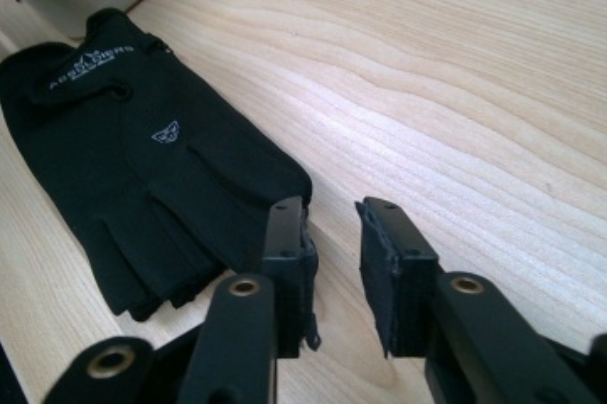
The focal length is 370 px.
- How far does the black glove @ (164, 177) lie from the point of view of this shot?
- Around 181 millimeters
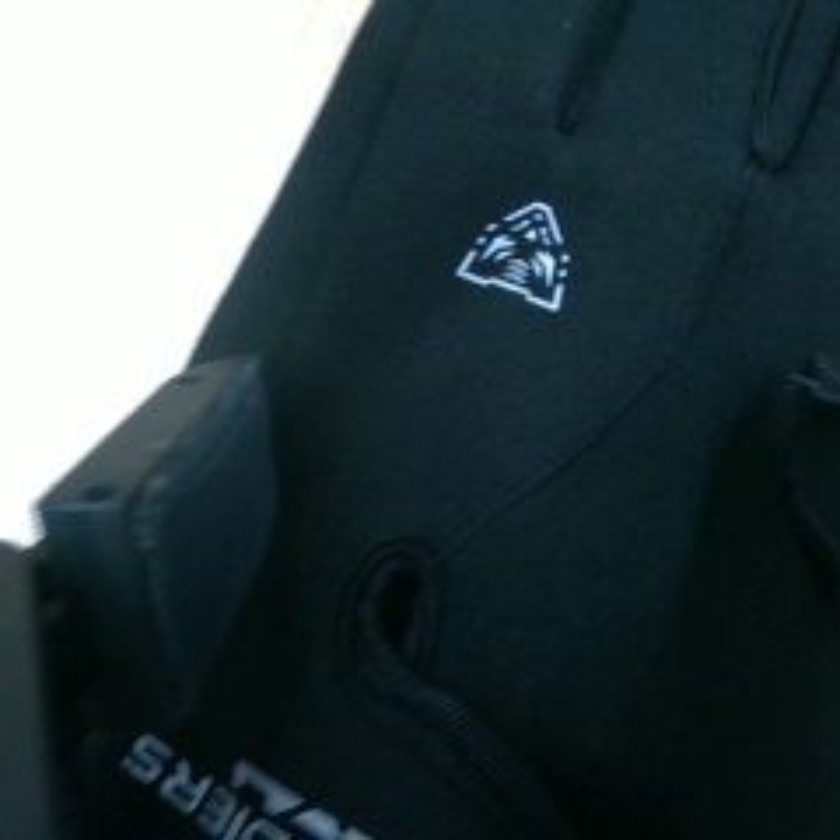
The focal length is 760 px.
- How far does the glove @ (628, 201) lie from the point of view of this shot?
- Around 105 millimeters
